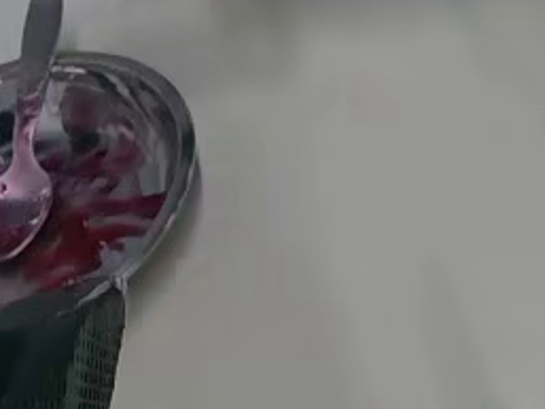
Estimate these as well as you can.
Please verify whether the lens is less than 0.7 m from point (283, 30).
yes
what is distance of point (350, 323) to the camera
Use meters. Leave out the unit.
0.246
